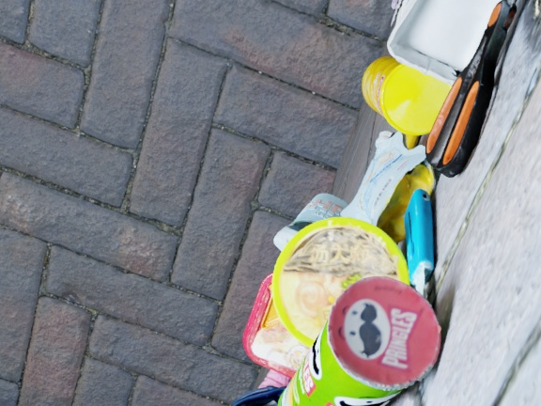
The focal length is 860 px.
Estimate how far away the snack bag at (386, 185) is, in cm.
85.3
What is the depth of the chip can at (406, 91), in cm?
92.4
